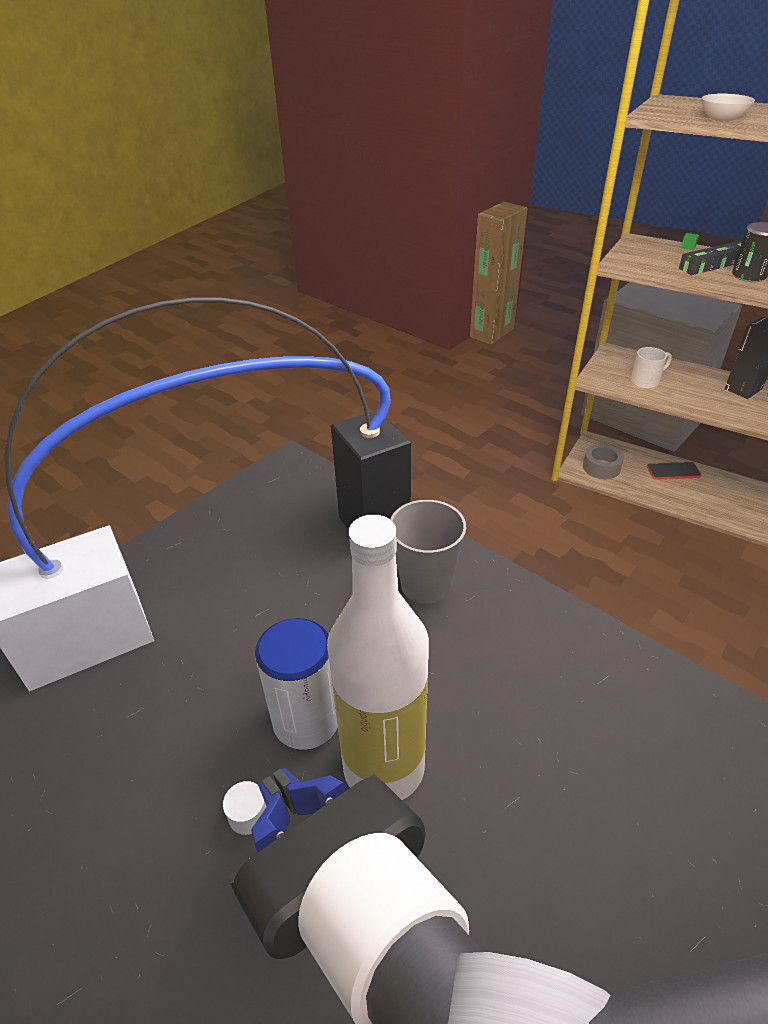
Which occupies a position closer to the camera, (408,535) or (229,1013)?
(229,1013)

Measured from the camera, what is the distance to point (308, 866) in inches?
14.54

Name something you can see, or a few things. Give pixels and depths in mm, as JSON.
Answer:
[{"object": "can", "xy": [297, 682], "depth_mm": 569}, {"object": "bottle", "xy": [379, 667], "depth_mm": 476}]

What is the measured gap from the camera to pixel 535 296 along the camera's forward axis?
297.4 centimetres

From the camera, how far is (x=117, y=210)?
10.780 ft

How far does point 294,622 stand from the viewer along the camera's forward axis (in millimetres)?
606

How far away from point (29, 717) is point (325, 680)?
32.1cm

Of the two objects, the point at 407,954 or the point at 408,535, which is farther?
the point at 408,535

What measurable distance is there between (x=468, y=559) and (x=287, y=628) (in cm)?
29.7

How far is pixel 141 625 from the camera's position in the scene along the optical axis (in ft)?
2.37

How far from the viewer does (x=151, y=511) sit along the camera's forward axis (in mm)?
1984

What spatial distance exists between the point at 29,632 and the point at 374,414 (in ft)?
1.40

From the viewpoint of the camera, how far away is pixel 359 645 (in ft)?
1.55

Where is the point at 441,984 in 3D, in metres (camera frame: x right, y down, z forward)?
(0.024, 0.201, 0.289)

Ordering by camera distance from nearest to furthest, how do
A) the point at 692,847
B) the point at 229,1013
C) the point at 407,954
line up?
the point at 407,954, the point at 229,1013, the point at 692,847

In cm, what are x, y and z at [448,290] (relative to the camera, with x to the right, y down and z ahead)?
(23.6, -81.0, 248.8)

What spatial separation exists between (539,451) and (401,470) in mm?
1459

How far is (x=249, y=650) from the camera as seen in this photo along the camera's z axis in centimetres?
73.4
